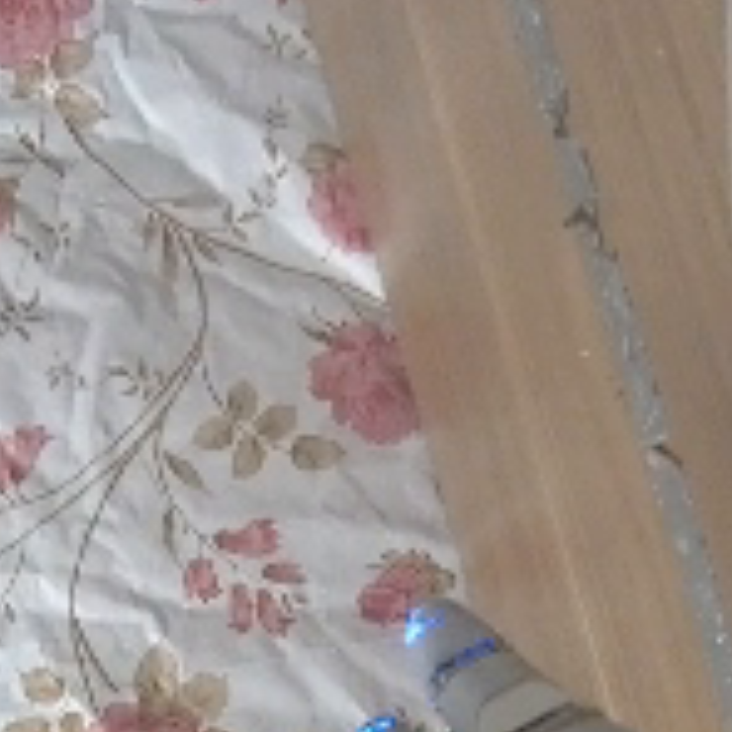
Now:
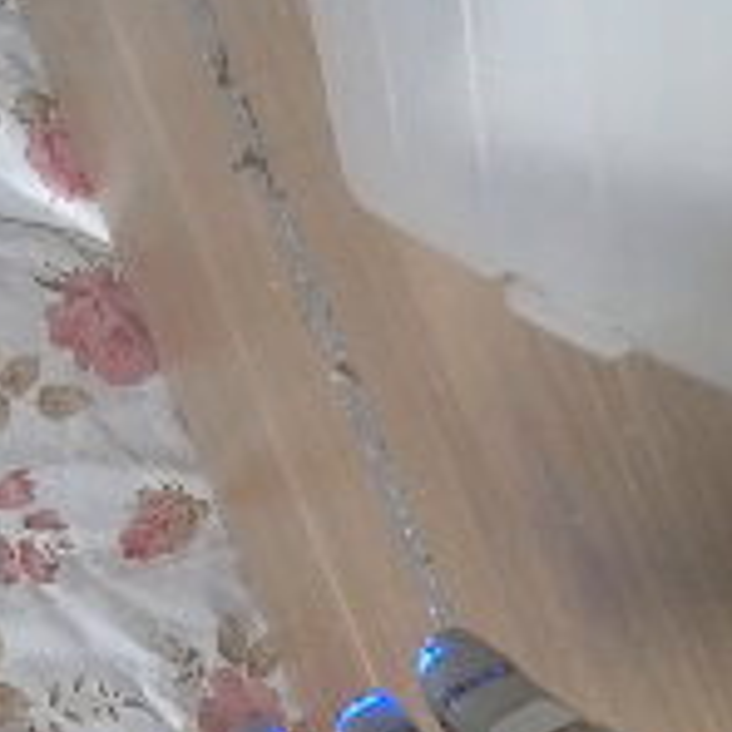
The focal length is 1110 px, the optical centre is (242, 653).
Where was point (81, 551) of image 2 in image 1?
[317, 608]
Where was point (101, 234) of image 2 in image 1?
[374, 289]
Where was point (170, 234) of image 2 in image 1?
[458, 292]
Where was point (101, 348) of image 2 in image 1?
[361, 404]
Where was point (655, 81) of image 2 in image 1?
out of view
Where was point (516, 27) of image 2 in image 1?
out of view
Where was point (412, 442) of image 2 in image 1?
out of view
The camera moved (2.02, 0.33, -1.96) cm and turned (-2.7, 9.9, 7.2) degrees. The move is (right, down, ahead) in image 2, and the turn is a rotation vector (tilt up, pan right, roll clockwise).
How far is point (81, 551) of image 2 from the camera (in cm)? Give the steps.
Same point in image 1: (317, 608)
Lens distortion: small, but non-square pixels can throw off triangulation
Depth ≈ 53.3 cm
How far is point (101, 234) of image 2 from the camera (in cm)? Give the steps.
Same point in image 1: (374, 289)
Lens distortion: small, but non-square pixels can throw off triangulation
Depth ≈ 56.3 cm
